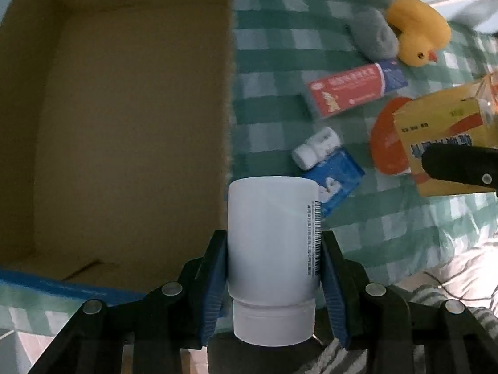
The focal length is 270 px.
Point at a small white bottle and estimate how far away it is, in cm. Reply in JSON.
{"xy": [316, 148], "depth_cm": 26.1}
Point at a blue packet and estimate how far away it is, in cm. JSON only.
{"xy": [333, 180], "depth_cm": 26.9}
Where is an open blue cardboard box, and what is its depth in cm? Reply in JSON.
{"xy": [94, 115], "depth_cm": 23.3}
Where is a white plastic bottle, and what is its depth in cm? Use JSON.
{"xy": [271, 258], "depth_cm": 9.6}
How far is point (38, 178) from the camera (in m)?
0.211
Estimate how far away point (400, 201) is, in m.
0.304
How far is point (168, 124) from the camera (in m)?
0.250
